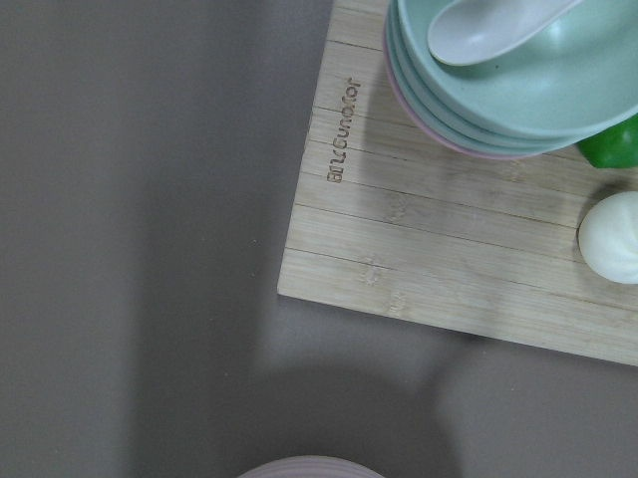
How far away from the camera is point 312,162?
0.315 m

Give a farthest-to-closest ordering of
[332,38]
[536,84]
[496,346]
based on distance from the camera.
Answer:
[496,346]
[332,38]
[536,84]

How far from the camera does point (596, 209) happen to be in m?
0.301

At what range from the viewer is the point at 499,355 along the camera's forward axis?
0.335 meters

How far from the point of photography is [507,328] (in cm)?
32.0

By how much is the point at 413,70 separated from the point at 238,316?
0.209m

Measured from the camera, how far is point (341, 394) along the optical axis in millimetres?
340

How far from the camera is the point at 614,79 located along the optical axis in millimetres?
226

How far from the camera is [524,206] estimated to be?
314mm

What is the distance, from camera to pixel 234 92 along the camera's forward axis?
0.327 metres

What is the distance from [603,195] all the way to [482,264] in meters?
0.093

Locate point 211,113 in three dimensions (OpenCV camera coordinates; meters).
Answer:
(-0.077, -0.089, 0.328)

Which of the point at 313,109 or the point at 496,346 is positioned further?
the point at 496,346

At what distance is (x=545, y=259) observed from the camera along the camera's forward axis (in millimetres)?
316

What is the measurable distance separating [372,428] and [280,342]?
0.094 meters

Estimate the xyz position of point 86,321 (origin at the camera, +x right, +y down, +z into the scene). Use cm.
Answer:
(-17.3, 6.2, 34.1)

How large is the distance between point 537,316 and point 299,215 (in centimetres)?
17.9

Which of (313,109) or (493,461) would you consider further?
(493,461)

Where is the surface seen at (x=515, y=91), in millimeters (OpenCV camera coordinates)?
(107, -80, 251)

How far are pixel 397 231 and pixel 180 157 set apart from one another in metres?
0.163

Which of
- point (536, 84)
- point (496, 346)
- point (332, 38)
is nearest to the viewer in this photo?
point (536, 84)

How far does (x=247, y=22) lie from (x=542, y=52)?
0.194 m

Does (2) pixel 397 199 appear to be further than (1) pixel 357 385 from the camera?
No
